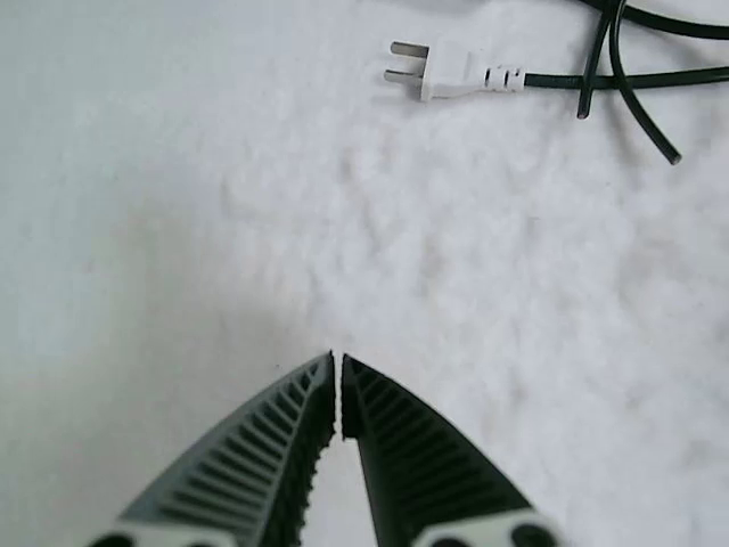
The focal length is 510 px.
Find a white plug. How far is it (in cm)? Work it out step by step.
Location: (451, 71)
Opposite edges: (385, 73), (507, 66)
Apparent size = √((507 - 385)² + (73 - 66)²) = 122 px
True size ≈ 4.6 cm
Distance from the camera = focal length × true size / apparent size = 510 × 4.6 / 122 = 19.2 cm
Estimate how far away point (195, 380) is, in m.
0.189
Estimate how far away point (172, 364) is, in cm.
19.2
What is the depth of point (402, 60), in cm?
20.9
